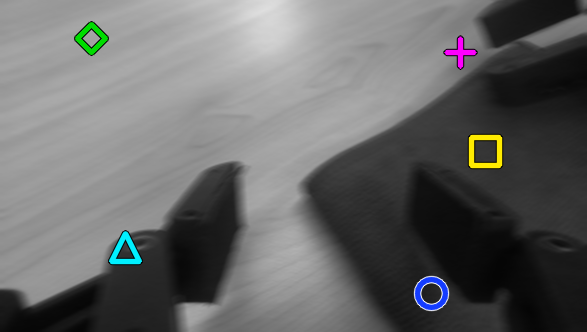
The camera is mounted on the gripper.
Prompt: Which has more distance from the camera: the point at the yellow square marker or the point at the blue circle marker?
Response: the point at the yellow square marker

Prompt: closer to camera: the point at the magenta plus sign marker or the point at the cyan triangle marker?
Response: the point at the cyan triangle marker

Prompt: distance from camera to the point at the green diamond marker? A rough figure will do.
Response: around 173 mm

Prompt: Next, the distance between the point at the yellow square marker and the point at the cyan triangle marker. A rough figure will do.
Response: around 140 mm

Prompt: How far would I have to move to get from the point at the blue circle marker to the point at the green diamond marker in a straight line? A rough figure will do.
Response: around 212 mm

